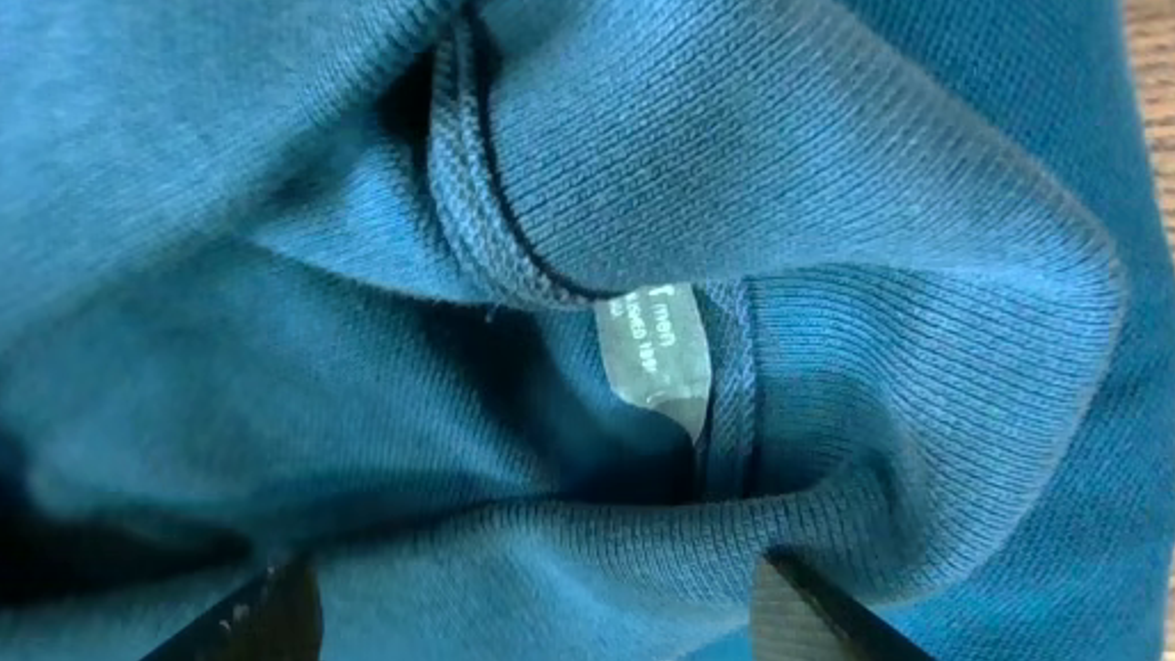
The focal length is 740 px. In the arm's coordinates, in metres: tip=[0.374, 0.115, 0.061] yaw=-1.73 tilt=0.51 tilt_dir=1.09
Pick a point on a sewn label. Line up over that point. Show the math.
Sewn label: at (657, 341)
Going straight down, the gripper lands at: (611, 518)
Error right in the picture ≈ 0.001 m
Error up in the picture ≈ 0.024 m
Picture right, in the arm's axes = (cos(yaw), sin(yaw)) = (cos(-1.73), sin(-1.73)) = (-0.159, -0.987)
Picture up, in the arm's axes = (-sin(yaw), cos(yaw)) = (0.987, -0.159)
Move = error right × picture right + error up × picture up = 0.001 × (-0.159, -0.987) + 0.024 × (0.987, -0.159) = (0.024, -0.005) m
New position = tip + move = (0.374, 0.115) + (0.024, -0.005) = (0.398, 0.110) m
Distance to move = √(0.024² + (-0.005)²) = 0.025 m
Lined up already (within 0.02 m)? 0.025 ≥ 0.02, so no
